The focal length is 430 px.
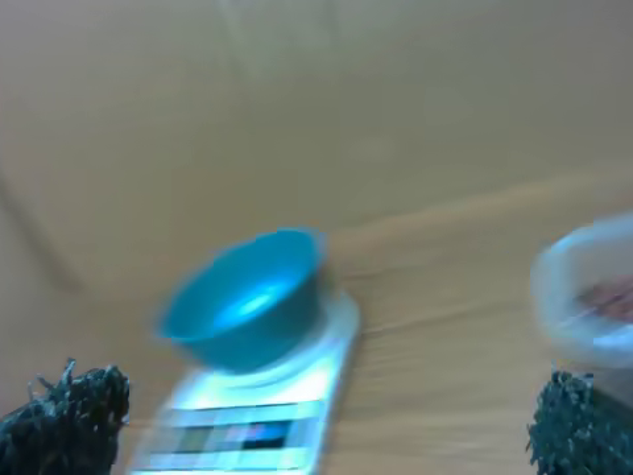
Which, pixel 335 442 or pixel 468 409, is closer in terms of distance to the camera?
pixel 468 409

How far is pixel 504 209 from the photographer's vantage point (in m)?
0.532

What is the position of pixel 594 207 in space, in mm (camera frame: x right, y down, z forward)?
(308, -33, 458)

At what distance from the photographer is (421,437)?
29.5 centimetres

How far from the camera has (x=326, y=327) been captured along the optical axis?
40.9 cm

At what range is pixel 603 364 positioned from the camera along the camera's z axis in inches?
8.62

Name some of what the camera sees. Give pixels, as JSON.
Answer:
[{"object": "bowl", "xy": [243, 304]}]

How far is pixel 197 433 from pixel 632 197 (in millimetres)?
496

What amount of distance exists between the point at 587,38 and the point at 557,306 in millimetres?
351

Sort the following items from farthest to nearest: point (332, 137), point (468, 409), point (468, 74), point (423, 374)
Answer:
1. point (332, 137)
2. point (468, 74)
3. point (423, 374)
4. point (468, 409)

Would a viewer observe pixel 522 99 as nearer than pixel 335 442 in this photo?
No

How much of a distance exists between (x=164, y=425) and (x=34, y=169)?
692mm

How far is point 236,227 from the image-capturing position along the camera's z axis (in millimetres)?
763

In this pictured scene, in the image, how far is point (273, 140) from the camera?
0.656m

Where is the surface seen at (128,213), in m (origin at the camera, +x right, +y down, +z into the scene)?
(-0.357, -0.047, 0.831)

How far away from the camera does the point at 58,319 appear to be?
0.805 metres

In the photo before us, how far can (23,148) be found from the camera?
0.836 metres

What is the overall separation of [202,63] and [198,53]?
0.049 feet
